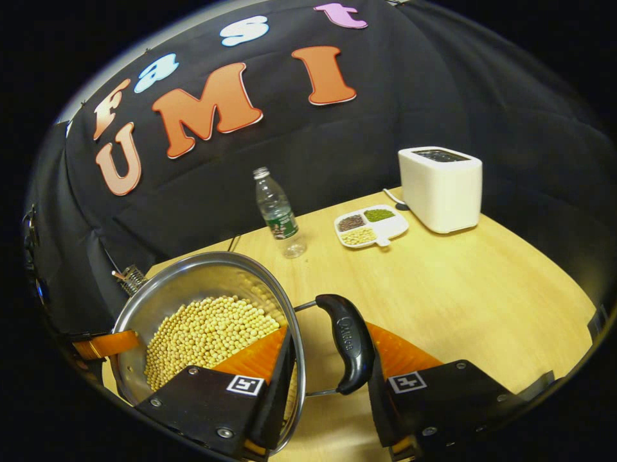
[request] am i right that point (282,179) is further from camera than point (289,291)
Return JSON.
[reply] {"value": true}
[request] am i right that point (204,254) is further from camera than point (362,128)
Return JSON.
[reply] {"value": false}
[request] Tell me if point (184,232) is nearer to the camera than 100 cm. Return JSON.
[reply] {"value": true}
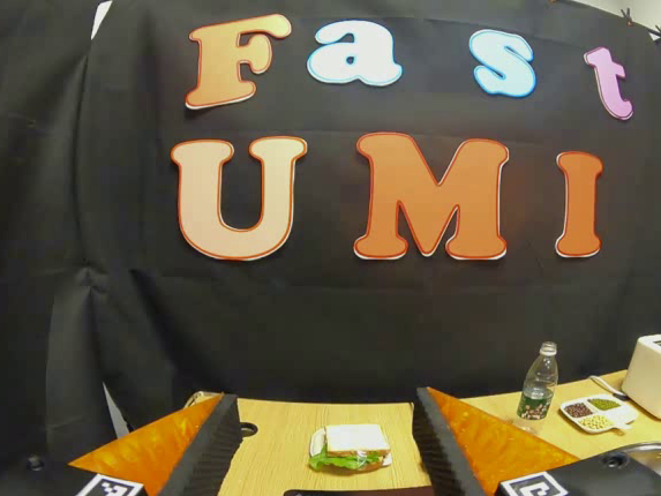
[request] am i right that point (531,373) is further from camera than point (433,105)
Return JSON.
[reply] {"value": false}
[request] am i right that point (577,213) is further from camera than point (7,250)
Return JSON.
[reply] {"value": true}
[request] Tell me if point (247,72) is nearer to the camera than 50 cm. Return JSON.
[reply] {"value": false}
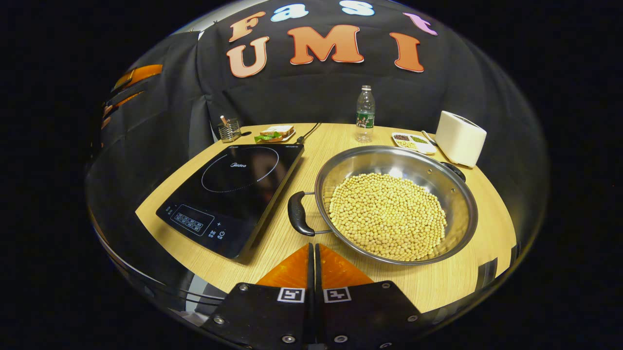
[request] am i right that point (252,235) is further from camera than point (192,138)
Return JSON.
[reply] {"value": false}
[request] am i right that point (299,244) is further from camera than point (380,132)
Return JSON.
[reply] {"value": false}
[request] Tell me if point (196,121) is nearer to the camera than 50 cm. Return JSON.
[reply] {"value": false}
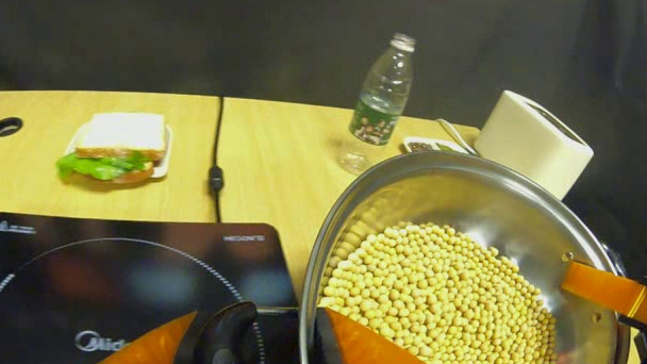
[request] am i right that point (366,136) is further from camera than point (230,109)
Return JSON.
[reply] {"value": false}
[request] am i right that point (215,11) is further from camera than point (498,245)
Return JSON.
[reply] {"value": true}
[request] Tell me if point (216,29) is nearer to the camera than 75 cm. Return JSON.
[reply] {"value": true}
